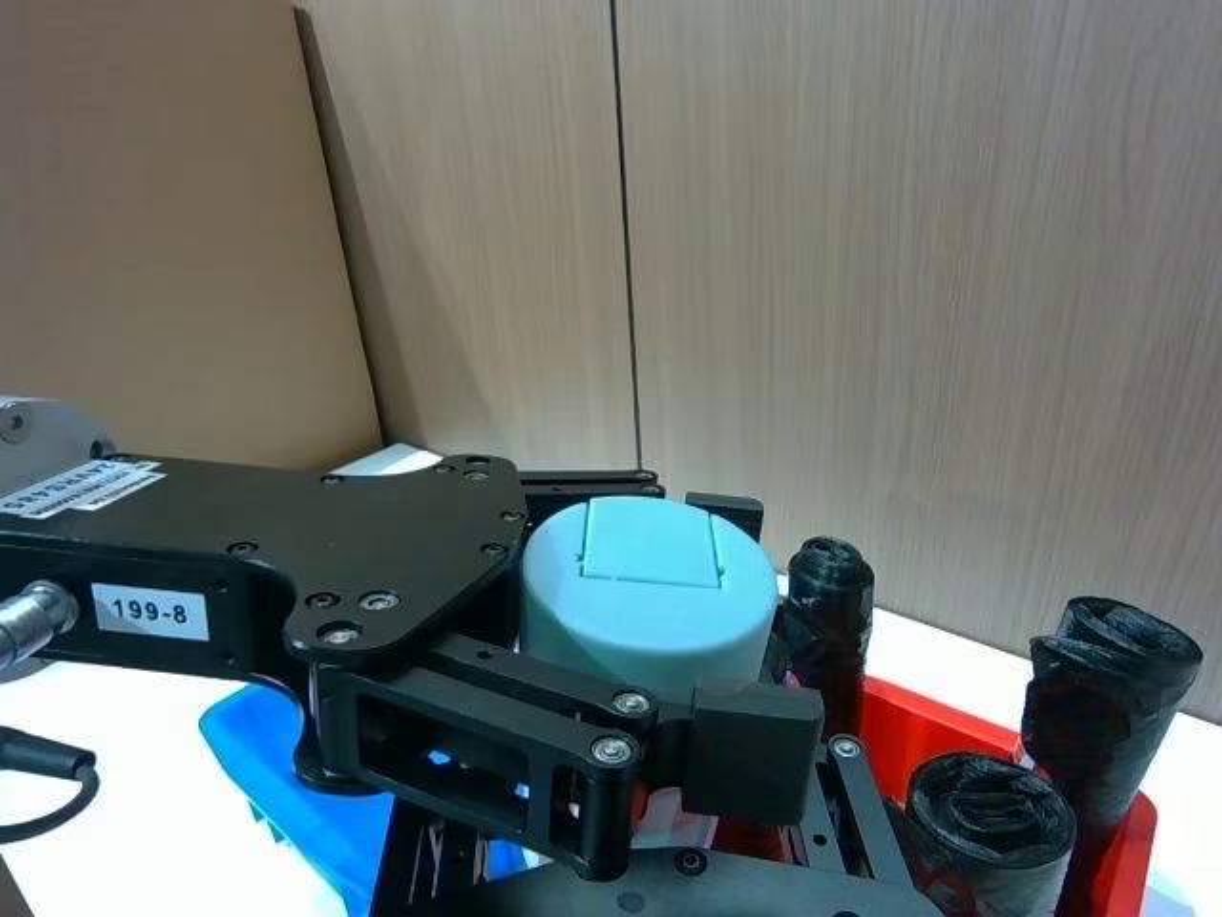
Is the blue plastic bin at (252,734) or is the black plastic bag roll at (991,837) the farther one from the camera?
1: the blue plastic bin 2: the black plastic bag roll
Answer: 1
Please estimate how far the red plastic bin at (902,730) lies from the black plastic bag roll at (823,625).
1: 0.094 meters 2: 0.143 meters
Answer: 1
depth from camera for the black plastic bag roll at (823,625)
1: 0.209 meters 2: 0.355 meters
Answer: 2
